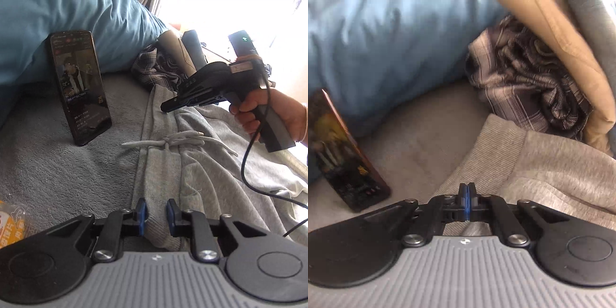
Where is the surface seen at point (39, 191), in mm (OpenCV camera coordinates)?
(-120, 38, 154)

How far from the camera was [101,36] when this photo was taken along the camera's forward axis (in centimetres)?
24.3

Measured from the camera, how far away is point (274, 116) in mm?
195

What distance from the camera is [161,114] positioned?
0.331 m

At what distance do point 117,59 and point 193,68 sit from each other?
0.193 meters

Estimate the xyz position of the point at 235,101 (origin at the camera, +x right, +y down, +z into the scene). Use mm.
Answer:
(115, -76, 223)

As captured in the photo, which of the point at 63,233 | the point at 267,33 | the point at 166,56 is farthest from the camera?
the point at 267,33

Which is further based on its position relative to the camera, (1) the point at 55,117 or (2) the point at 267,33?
(2) the point at 267,33

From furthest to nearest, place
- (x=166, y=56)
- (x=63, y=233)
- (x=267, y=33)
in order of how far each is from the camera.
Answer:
1. (x=267, y=33)
2. (x=166, y=56)
3. (x=63, y=233)

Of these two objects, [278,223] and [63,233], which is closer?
[63,233]

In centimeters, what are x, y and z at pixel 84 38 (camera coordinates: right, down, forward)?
(-10.2, -16.8, 20.0)

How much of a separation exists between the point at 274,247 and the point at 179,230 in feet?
0.185

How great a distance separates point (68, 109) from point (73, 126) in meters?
0.025

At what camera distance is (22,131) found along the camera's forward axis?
0.193 metres

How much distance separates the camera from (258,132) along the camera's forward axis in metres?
0.213

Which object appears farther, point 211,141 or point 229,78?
point 211,141

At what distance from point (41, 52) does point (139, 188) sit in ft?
0.688

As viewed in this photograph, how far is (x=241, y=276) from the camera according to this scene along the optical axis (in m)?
0.044

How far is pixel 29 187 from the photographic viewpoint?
150mm

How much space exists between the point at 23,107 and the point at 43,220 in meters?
0.195

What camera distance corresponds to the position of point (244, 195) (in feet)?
0.712

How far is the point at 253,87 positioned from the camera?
199mm

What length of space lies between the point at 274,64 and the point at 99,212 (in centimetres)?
260.1
